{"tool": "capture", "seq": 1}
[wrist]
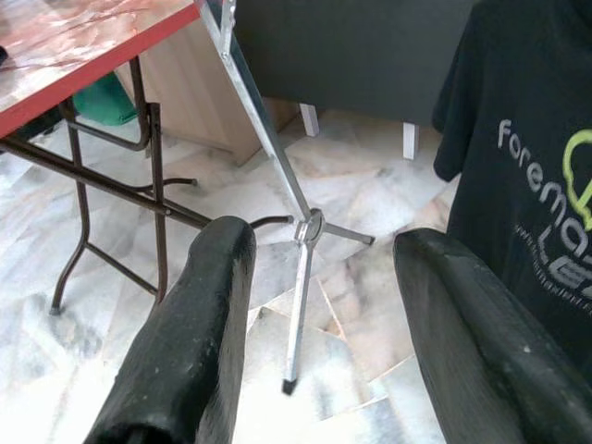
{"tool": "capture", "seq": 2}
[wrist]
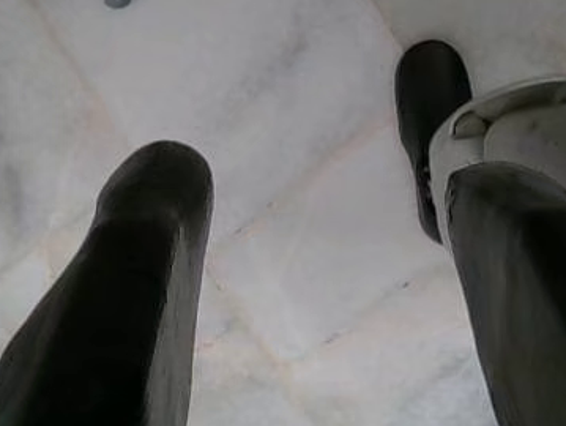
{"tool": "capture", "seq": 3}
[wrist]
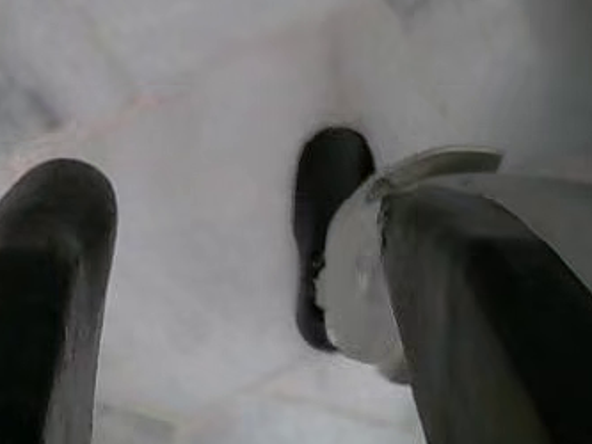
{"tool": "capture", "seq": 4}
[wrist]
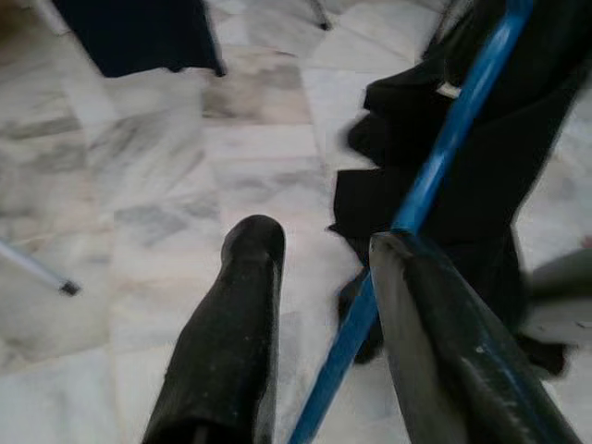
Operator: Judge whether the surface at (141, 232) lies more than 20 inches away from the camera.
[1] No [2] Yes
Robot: [2] Yes
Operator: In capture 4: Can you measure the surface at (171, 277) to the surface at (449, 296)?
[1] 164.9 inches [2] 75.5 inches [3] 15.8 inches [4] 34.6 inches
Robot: [4] 34.6 inches
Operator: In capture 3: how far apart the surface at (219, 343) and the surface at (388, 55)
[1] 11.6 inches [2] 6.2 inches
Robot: [1] 11.6 inches
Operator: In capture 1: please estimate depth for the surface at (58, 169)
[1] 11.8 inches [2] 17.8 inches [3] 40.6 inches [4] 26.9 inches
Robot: [4] 26.9 inches
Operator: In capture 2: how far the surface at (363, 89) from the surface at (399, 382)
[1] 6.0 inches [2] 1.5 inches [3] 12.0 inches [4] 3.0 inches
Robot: [3] 12.0 inches
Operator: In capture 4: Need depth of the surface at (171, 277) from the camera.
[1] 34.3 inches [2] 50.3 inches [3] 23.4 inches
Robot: [1] 34.3 inches
